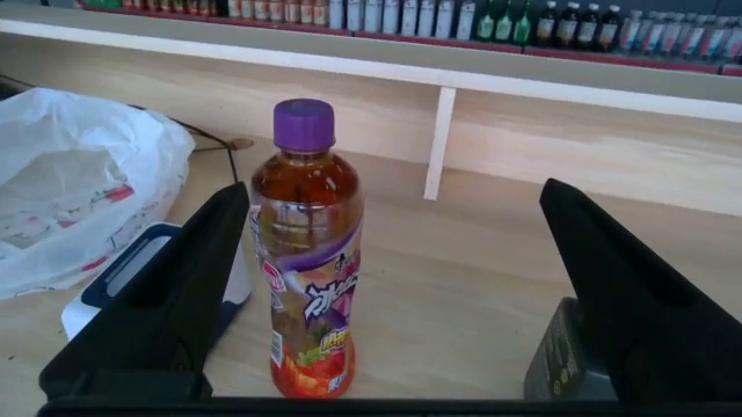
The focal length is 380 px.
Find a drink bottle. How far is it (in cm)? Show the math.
Location: (306, 256)
Endpoints: (255, 248), (359, 248)
Size in pixels = 359 - 255 = 104 px
Physical size ≈ 5.6 cm
Depth = focal length × physical size / size in pixels = 380 × 5.6 / 104 = 20.5 cm
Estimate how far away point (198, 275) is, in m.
0.087
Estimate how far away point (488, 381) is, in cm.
31.5
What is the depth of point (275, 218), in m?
0.185
